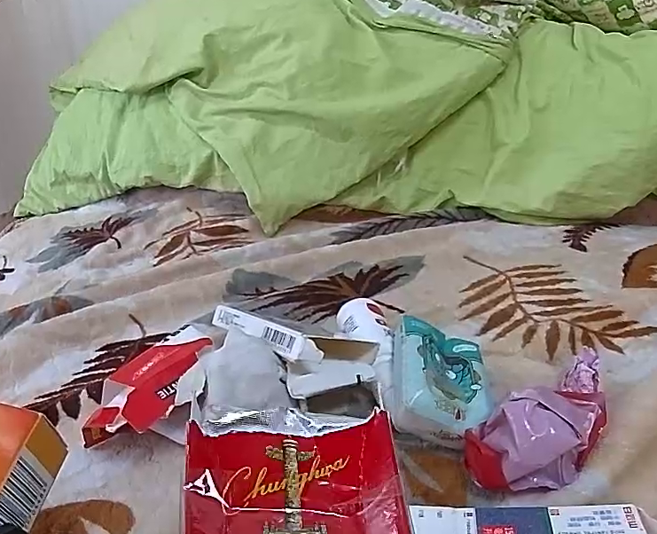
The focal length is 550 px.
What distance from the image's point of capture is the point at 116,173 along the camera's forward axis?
65.6 cm

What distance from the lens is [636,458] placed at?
0.23 meters

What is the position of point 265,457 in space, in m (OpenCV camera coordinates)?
(-0.015, 0.044, 0.122)

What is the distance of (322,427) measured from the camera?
5.16 inches

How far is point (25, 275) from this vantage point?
0.57 meters

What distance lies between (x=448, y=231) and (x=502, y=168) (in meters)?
0.11

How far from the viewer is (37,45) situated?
973mm

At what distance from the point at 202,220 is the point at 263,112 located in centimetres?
14.0

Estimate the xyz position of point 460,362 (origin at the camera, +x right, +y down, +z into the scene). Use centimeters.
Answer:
(7.5, 5.2, 29.9)

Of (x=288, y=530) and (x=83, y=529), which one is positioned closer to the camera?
(x=288, y=530)

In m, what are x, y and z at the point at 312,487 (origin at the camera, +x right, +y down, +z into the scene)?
(-0.003, 0.049, 0.115)

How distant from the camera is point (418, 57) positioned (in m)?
0.59

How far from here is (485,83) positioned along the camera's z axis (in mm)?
587

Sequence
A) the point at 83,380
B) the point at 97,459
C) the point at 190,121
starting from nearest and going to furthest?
1. the point at 97,459
2. the point at 83,380
3. the point at 190,121

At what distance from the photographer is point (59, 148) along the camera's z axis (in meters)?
0.74

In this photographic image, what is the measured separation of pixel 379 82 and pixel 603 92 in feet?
0.83

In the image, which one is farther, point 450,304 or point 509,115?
point 509,115

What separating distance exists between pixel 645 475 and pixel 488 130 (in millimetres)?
445

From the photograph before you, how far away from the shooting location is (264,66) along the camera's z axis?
596 mm

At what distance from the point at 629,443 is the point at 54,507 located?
0.997ft

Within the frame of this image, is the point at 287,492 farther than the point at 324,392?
No

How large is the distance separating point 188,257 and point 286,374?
264 millimetres

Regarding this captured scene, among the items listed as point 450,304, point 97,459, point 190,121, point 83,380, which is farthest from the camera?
point 190,121
